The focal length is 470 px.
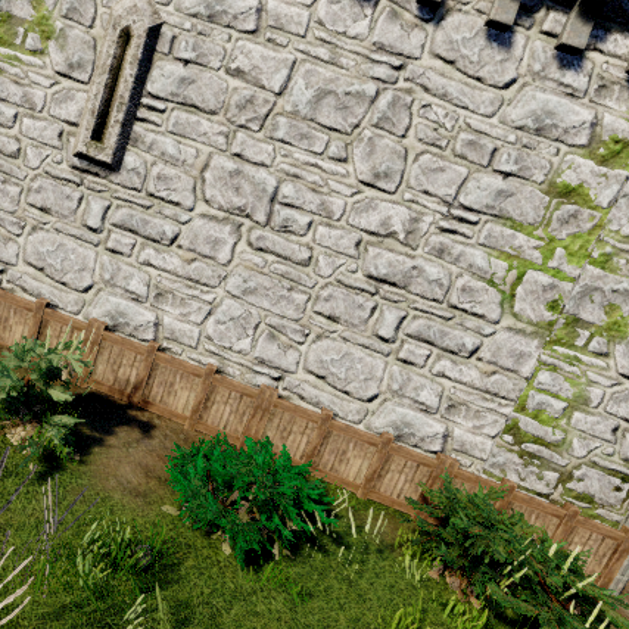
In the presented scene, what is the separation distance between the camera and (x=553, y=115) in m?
7.04

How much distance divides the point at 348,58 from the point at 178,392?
5.73m

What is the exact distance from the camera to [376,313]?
297 inches

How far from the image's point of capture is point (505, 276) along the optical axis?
745 centimetres

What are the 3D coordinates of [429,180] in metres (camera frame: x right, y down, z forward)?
(1.64, -1.99, 7.18)

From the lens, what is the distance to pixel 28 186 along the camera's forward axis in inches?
279

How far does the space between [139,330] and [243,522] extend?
11.9 feet

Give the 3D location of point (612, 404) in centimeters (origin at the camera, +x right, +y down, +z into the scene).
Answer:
(441, 134, 779)

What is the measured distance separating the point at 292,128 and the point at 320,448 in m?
5.02

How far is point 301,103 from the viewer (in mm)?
6944

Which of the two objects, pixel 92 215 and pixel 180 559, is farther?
pixel 92 215

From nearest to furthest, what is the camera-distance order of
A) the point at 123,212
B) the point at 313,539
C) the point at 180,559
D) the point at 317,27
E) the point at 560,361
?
the point at 180,559, the point at 313,539, the point at 317,27, the point at 123,212, the point at 560,361

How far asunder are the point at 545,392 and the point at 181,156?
6666 mm

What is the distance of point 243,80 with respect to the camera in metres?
6.87

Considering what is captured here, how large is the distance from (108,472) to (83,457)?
1.33 feet

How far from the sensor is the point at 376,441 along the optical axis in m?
7.70

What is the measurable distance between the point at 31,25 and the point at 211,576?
8110 millimetres

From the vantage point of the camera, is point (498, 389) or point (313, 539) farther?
point (498, 389)

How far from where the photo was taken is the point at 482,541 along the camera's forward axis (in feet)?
19.8

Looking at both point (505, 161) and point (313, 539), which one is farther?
point (505, 161)

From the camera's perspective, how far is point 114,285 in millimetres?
7412

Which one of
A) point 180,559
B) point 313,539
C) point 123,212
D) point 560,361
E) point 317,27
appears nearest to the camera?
point 180,559

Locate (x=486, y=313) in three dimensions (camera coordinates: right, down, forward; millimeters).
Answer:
(2550, -35, 7549)
